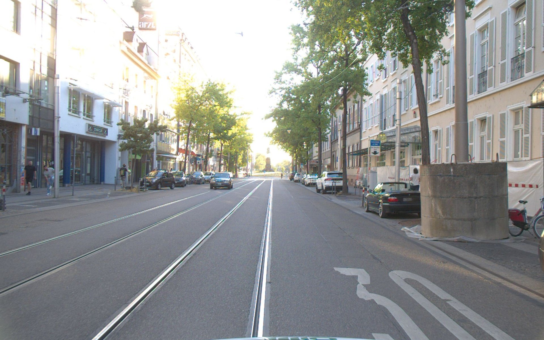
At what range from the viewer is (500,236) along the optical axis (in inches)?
444

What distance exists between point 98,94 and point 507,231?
3186 centimetres

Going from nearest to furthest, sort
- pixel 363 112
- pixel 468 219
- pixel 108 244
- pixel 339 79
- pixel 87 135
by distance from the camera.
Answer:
pixel 108 244 → pixel 468 219 → pixel 339 79 → pixel 87 135 → pixel 363 112

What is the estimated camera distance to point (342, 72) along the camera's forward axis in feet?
104

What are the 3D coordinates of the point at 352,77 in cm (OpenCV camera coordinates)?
(488, -553, 2957)

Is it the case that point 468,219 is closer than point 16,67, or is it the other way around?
point 468,219

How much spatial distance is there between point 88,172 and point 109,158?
2165mm

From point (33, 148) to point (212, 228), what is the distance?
72.3 ft

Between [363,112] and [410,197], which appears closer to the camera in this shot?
[410,197]

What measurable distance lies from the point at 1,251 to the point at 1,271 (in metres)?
1.88

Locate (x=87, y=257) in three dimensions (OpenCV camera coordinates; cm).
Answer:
(-317, 145, 770)

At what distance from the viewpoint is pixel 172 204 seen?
2008cm

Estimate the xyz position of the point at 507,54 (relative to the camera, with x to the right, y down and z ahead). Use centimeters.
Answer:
(926, -433, 1838)

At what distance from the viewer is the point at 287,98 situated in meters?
48.4

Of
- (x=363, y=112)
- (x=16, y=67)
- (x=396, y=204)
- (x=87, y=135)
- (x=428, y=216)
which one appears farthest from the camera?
(x=363, y=112)

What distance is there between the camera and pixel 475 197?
36.7ft

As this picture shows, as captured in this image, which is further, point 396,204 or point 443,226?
point 396,204

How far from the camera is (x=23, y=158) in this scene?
2497 centimetres

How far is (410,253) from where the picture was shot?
29.5ft

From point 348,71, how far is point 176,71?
95.8ft

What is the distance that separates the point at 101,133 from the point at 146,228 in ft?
87.4

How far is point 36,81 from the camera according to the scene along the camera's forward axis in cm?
2697

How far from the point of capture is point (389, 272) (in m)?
7.24
